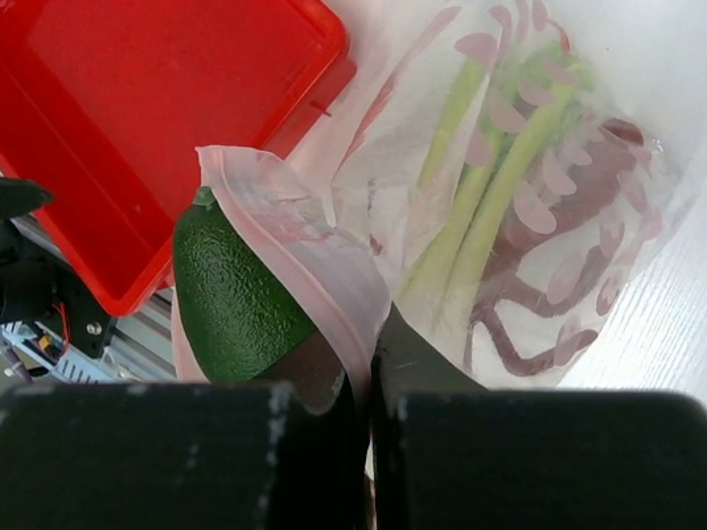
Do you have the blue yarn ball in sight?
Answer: No
Point to a leek, then give the depth in cm.
Answer: column 493, row 172, 39.5cm
